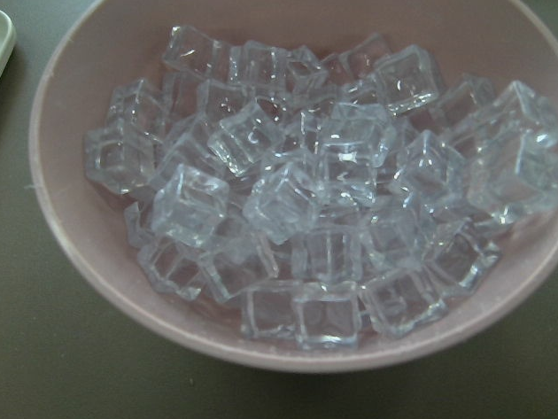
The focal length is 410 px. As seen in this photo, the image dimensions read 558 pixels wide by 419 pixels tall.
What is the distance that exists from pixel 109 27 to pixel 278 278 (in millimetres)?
131

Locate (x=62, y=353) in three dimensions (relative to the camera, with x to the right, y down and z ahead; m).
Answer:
(-0.109, 0.072, 0.206)

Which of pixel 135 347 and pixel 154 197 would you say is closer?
pixel 154 197

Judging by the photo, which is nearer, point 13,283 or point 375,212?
point 375,212

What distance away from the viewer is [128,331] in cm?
21.1

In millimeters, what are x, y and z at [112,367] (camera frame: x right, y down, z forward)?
(-82, 78, 203)

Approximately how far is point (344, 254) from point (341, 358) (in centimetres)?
5.4

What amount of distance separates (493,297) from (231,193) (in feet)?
0.344

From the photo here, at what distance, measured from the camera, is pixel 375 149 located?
18.1 cm

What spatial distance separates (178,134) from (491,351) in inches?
7.30

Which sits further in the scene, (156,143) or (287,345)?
(156,143)

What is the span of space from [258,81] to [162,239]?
0.307 ft

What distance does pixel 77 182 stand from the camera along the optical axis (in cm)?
16.1

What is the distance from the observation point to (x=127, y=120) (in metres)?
0.180

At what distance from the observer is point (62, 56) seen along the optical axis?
0.533 ft

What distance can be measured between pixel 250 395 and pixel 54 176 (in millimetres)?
130

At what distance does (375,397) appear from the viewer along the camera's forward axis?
194mm

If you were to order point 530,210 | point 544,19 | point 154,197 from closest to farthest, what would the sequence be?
point 530,210 → point 154,197 → point 544,19

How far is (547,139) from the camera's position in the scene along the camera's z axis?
0.497ft

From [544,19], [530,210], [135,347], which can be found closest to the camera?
[530,210]

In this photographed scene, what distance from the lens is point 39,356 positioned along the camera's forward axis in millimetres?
206

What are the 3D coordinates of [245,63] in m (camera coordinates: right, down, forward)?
(-0.017, -0.074, 0.208)

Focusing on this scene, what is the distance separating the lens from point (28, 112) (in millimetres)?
276
